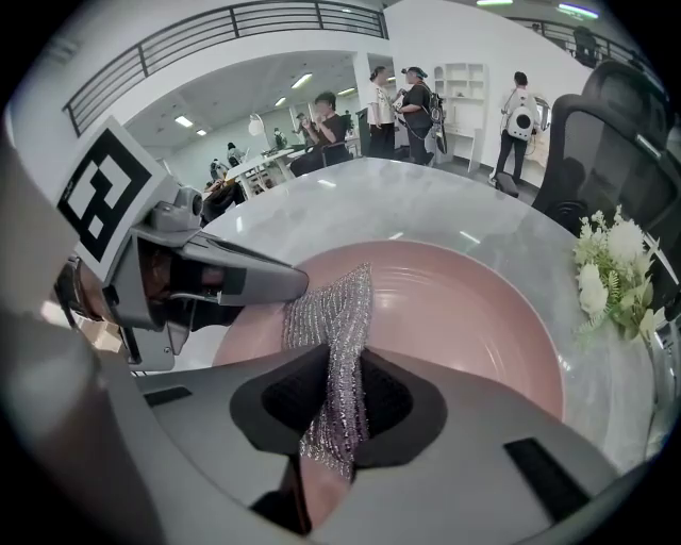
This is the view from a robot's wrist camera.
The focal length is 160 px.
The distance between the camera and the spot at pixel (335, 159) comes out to 185 centimetres.
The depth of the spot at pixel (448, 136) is 224 centimetres.
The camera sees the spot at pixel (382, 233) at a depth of 22 centimetres.
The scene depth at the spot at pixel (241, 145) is 280 centimetres.
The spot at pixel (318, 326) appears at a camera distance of 12 centimetres.
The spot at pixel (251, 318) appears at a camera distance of 13 centimetres.
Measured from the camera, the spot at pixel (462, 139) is 212 centimetres away.
